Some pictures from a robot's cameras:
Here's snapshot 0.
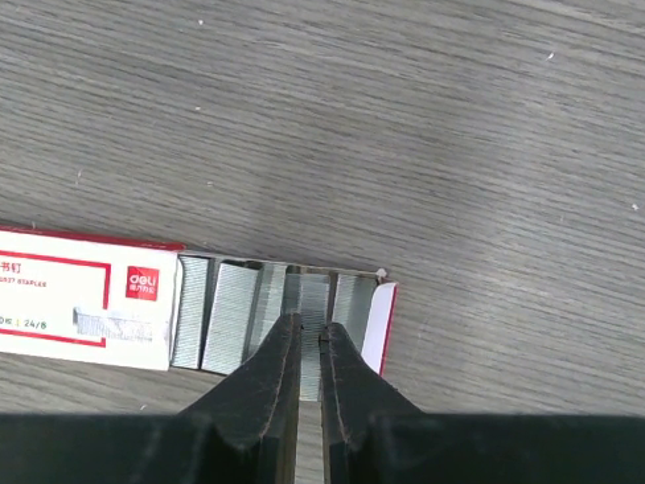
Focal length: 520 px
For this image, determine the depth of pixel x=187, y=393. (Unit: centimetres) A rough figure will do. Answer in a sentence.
Pixel x=187, y=393 has a depth from the camera of 17 centimeters.

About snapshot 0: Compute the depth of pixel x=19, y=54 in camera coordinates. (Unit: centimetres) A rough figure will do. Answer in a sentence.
The distance from the camera to pixel x=19, y=54 comes out to 16 centimeters.

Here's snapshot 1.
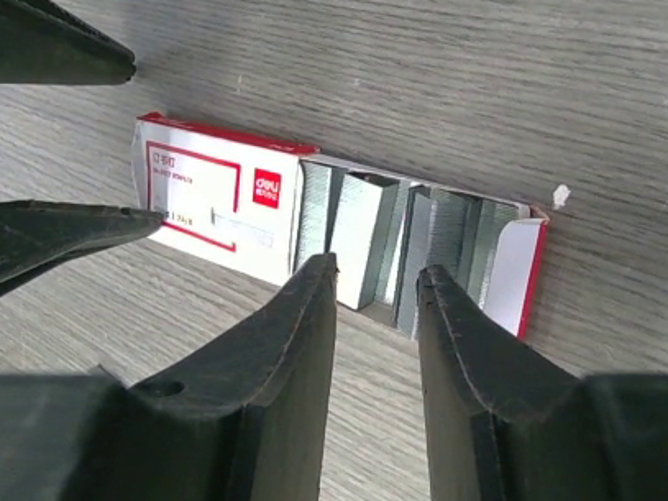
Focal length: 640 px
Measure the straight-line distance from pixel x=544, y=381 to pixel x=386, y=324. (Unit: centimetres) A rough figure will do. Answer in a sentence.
The real-world distance between pixel x=544, y=381 and pixel x=386, y=324 is approximately 9 centimeters.

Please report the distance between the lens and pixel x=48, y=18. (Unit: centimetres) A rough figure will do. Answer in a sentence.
In camera coordinates, pixel x=48, y=18 has a depth of 17 centimeters.

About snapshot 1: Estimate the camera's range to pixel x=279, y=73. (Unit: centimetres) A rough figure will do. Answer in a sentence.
Measured from the camera, pixel x=279, y=73 is 18 centimeters away.

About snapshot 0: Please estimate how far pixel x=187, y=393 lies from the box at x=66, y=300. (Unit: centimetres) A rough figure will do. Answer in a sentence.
Pixel x=187, y=393 and the box at x=66, y=300 sit about 5 centimeters from each other.

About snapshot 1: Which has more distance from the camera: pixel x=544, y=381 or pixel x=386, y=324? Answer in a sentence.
Between pixel x=386, y=324 and pixel x=544, y=381, the greater distance from the camera belongs to pixel x=386, y=324.

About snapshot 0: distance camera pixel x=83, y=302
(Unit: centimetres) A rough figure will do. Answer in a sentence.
Judging by eye, pixel x=83, y=302 is 16 centimeters from the camera.

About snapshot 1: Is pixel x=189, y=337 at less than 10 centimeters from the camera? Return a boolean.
False

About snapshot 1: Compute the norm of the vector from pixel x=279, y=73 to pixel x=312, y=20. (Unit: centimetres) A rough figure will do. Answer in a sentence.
Going straight from pixel x=279, y=73 to pixel x=312, y=20 covers 2 centimeters.

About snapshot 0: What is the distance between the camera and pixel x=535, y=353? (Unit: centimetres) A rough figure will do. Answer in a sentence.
The picture puts pixel x=535, y=353 at a depth of 17 centimeters.

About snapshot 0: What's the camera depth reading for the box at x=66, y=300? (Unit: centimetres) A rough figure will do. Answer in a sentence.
The camera is separated from the box at x=66, y=300 by 16 centimeters.

